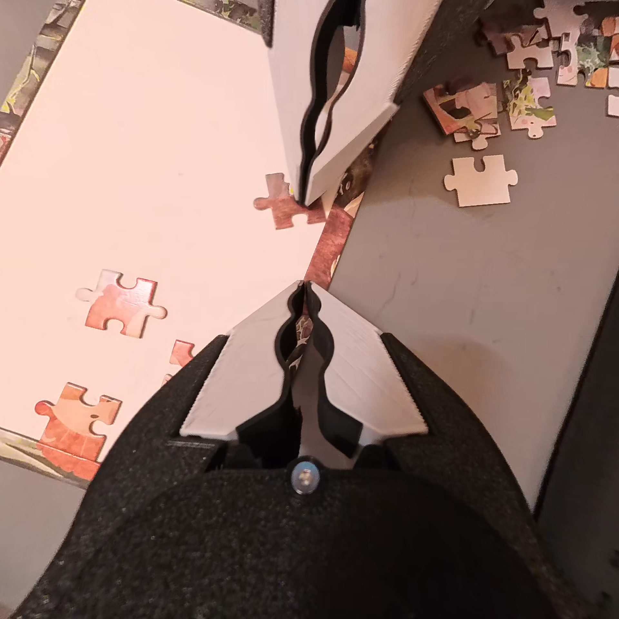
camera range to pixel (x=40, y=310) - 14.7 centimetres.
depth gap pixel (x=367, y=193) vs pixel (x=337, y=386) - 8.7 centimetres.
pixel (x=496, y=173) camera distance - 16.7 centimetres.
distance from pixel (x=40, y=310) to pixel (x=145, y=168) - 10.1 centimetres.
pixel (x=145, y=168) z distance from camera - 15.5 centimetres.
pixel (x=367, y=193) to pixel (x=496, y=173) dist - 8.6 centimetres.
pixel (x=564, y=398) depth estimate - 16.1 centimetres.
